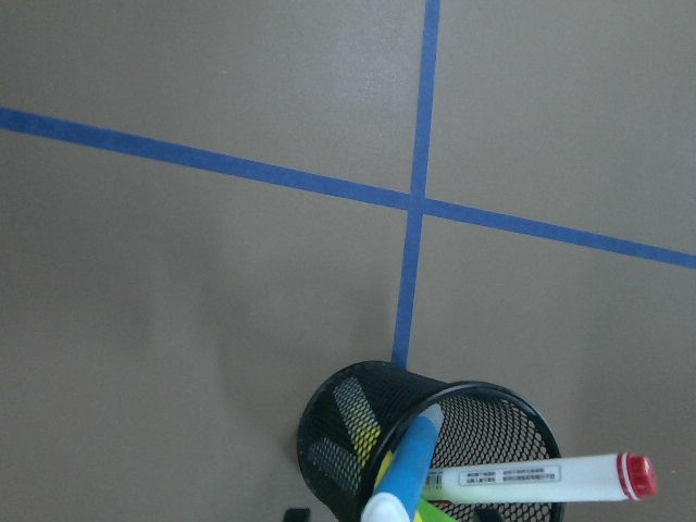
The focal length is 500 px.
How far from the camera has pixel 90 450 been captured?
0.23 meters

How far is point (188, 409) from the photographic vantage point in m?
0.24

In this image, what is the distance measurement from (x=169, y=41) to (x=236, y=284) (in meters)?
0.13

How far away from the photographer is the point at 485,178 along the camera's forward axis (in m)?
0.31

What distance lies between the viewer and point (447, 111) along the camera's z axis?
30.7cm

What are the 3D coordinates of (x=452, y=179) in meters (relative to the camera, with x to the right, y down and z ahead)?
(0.064, -0.048, 0.306)

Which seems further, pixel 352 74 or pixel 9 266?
pixel 352 74

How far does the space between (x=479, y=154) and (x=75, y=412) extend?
261mm

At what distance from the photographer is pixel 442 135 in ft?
1.00

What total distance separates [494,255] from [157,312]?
0.20 m

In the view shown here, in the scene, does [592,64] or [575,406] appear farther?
[592,64]

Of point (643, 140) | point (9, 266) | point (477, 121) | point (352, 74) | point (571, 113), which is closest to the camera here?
point (9, 266)

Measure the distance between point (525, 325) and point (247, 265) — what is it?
0.589 ft

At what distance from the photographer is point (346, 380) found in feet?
0.84

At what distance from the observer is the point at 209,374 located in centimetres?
24.9

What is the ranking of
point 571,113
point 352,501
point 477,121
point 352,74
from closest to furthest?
point 352,501 < point 352,74 < point 477,121 < point 571,113

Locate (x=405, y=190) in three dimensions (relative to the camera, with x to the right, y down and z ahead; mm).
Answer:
(33, -40, 294)

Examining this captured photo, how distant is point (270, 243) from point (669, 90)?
0.33m

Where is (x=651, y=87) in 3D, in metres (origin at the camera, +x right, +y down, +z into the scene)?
(0.226, -0.128, 0.372)

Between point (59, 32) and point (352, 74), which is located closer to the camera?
point (59, 32)

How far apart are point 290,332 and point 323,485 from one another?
0.252 feet

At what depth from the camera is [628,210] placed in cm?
35.6

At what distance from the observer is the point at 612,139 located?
35.5 cm
